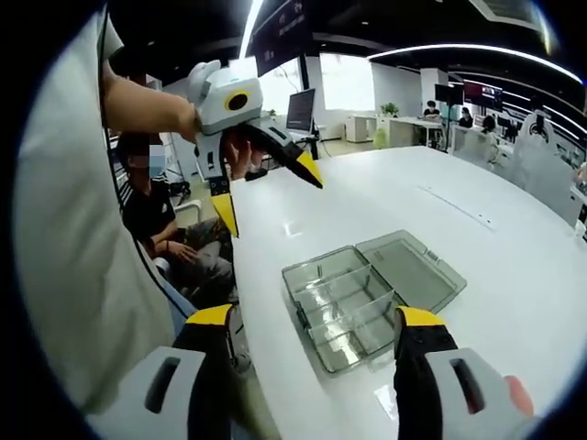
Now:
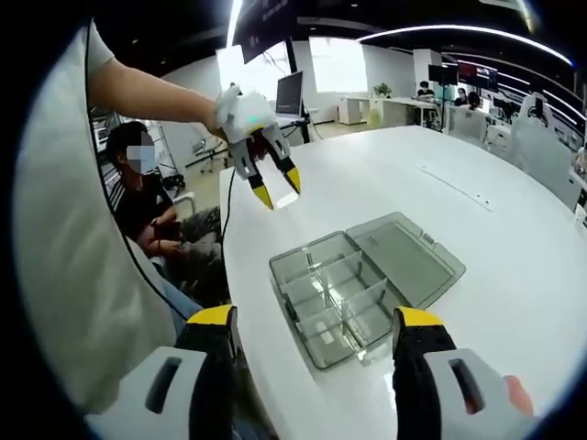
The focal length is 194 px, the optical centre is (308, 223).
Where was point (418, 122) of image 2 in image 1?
[424, 142]
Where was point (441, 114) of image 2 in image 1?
[446, 133]
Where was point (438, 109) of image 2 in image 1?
[444, 129]
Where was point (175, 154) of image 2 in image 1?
[182, 161]
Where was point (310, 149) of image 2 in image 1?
[319, 166]
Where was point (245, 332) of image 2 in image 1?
[254, 338]
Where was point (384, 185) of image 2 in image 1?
[391, 204]
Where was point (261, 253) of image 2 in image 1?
[274, 263]
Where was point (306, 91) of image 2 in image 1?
[316, 108]
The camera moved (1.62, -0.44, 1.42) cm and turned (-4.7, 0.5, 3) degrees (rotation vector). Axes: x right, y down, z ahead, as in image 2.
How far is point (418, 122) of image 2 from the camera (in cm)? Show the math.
Same point in image 1: (424, 142)
Lens distortion: too large to triangulate
Depth ≈ 335.6 cm
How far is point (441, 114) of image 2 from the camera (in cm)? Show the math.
Same point in image 1: (446, 133)
Lens distortion: too large to triangulate
Depth ≈ 291.2 cm
